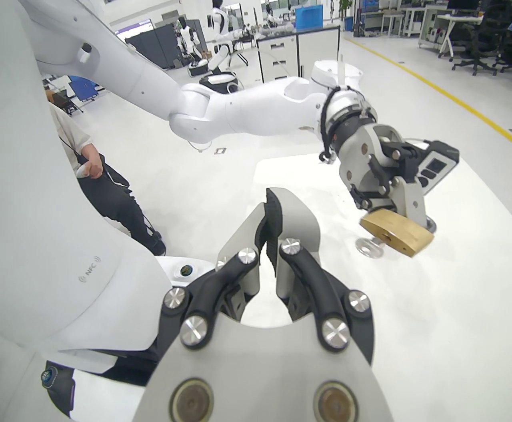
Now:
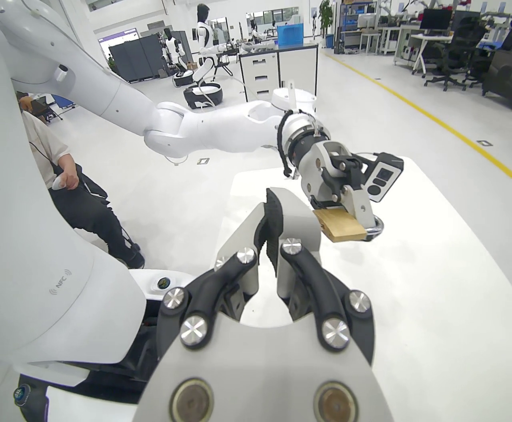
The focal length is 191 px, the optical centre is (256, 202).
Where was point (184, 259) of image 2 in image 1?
[202, 249]
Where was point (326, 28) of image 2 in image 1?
[345, 11]
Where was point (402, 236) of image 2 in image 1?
[442, 228]
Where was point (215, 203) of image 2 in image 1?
[233, 193]
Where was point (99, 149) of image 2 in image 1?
[119, 141]
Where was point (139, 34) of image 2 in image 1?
[154, 24]
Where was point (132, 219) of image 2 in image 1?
[153, 208]
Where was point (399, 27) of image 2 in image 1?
[423, 8]
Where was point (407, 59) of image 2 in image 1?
[433, 41]
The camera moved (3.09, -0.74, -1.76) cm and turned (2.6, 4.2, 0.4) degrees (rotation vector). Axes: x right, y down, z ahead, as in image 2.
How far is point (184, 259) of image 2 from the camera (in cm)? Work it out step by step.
Same point in image 1: (202, 249)
Lens distortion: small
Corrected for the turn = (202, 249) rotated by (-2.6, -4.2, -0.4) degrees = (186, 260)
Shift in x = 186 - 184 = 2 px, too small to triangulate
Depth: about 125.5 cm
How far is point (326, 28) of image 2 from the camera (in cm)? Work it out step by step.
Same point in image 1: (345, 11)
Lens distortion: too large to triangulate
Depth: about 507.0 cm
